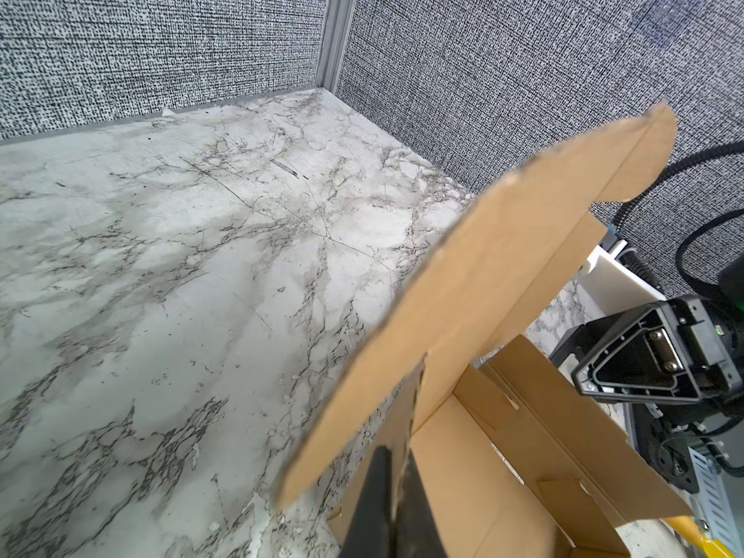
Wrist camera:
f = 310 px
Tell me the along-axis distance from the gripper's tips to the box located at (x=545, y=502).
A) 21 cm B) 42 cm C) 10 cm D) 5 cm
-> C
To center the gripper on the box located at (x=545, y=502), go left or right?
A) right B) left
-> A
